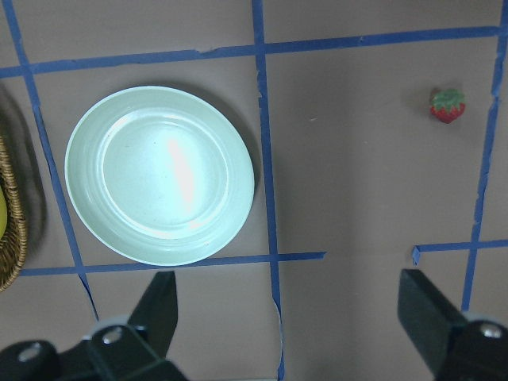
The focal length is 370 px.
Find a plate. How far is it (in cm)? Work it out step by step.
Position in the image: (159, 176)
Opposite edges: (65, 176), (252, 176)
Size in the image = 252 - 65 = 187 px
Real size ≈ 19.6 cm
Depth = focal length × real size / size in the image = 370 × 19.6 / 187 = 38.8 cm
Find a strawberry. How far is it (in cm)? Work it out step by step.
Position in the image: (447, 102)
Opposite edges: (447, 90), (447, 123)
Size in the image = 123 - 90 = 33 px
Real size ≈ 3.2 cm
Depth = focal length × real size / size in the image = 370 × 3.2 / 33 = 35.9 cm
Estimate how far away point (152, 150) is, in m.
0.40
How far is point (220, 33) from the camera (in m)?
0.36
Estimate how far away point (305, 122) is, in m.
0.39
